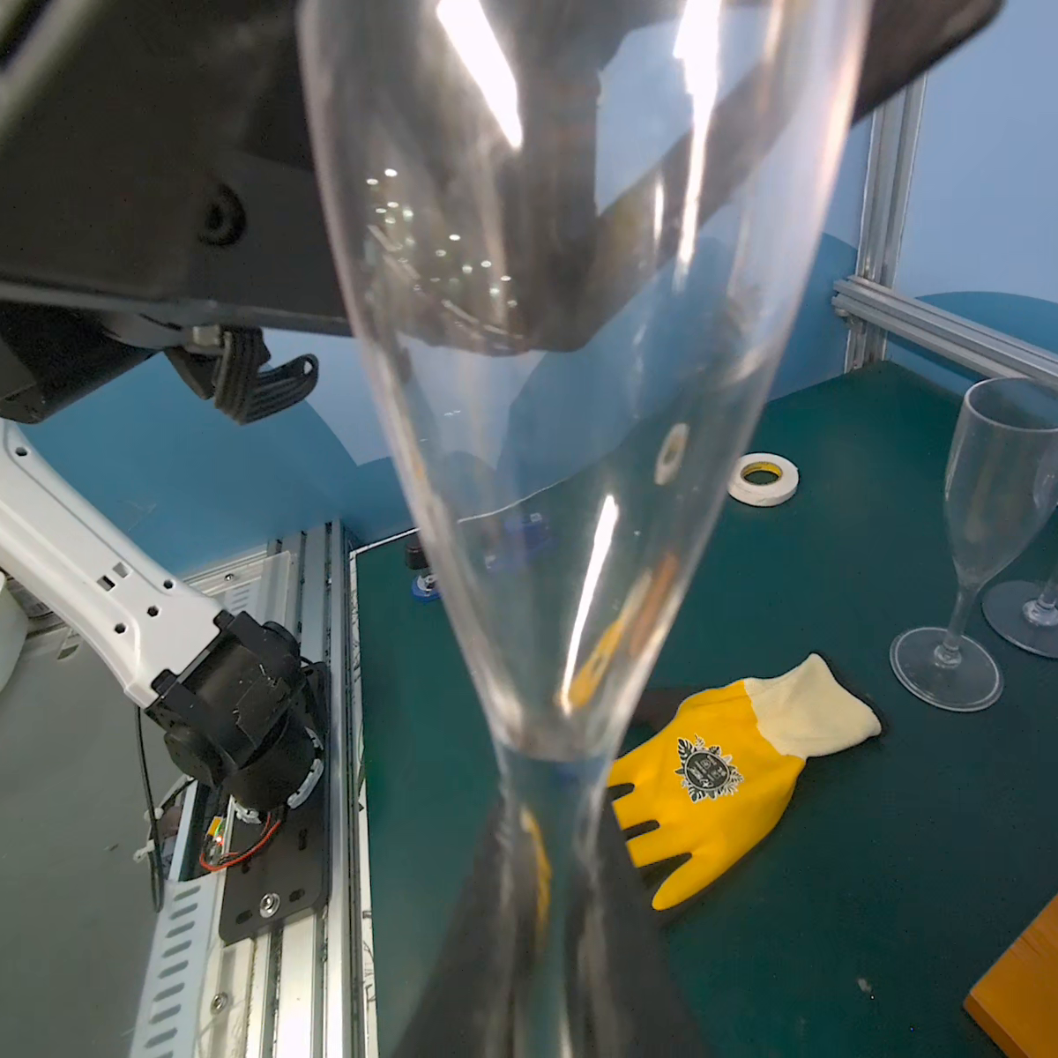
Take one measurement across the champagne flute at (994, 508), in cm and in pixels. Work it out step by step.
Physical span ≈ 21.9 cm
Opposite edges: (933, 704), (1034, 382)
Apparent span = √((1034 − 933)² + (704 − 382)²) = 337 px
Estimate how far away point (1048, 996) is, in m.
0.29
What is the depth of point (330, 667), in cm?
55.3
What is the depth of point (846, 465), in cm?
64.1
